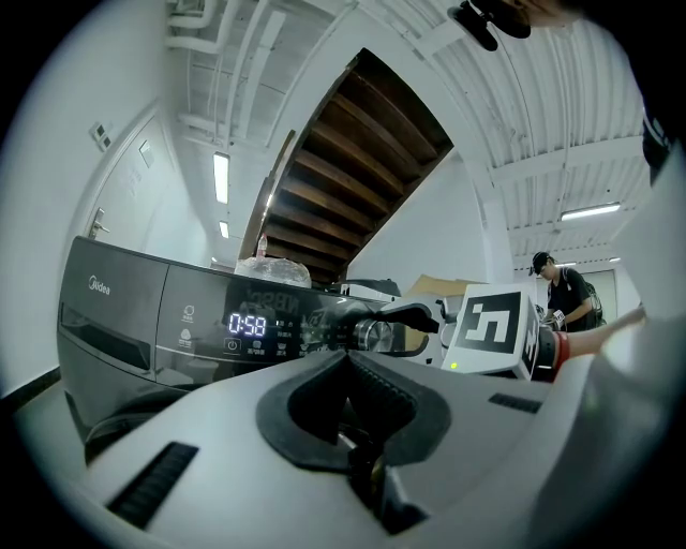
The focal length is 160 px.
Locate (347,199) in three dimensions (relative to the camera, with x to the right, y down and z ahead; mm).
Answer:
(45, -790, 1665)

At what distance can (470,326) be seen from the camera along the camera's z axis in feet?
0.369

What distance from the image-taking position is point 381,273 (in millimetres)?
1852

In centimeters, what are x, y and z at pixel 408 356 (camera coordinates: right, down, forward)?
(7.6, 9.8, 16.9)

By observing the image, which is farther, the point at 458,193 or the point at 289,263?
the point at 458,193

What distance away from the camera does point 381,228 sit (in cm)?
195.1

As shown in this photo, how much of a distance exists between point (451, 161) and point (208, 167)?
3.163m

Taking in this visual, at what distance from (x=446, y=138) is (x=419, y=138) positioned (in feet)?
1.094

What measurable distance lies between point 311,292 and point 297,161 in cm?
139.4

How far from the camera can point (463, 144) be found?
3.495ft

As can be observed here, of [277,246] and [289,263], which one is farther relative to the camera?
[277,246]

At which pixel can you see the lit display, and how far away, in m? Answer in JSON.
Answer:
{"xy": [249, 324], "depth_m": 0.157}

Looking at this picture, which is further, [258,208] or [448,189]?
[258,208]

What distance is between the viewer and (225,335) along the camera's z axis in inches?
5.56

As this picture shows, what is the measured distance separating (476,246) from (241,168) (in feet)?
9.894

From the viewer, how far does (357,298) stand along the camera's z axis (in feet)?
0.798

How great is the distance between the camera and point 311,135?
106.7 cm

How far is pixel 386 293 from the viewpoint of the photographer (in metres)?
1.295
